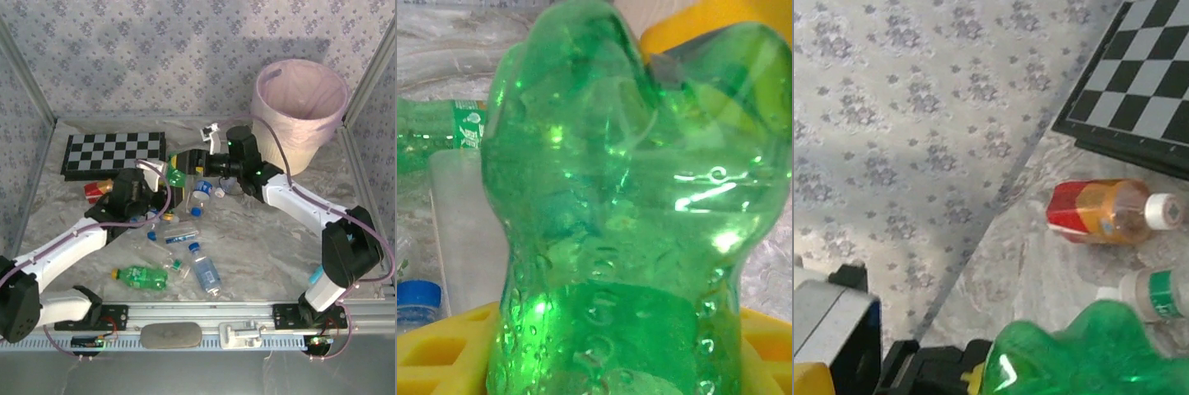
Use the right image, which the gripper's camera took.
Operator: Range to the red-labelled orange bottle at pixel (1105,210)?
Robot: Along the camera's viewing axis, the red-labelled orange bottle at pixel (1105,210) is 40.2 cm out.
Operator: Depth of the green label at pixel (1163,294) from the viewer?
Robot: From the viewpoint of this photo, the green label at pixel (1163,294) is 32.9 cm away.
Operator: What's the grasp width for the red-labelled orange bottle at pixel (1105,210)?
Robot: In reality, the red-labelled orange bottle at pixel (1105,210) is 5.7 cm wide.
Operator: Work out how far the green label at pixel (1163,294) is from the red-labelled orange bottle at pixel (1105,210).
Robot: The Euclidean distance from the green label at pixel (1163,294) to the red-labelled orange bottle at pixel (1105,210) measures 9.9 cm.
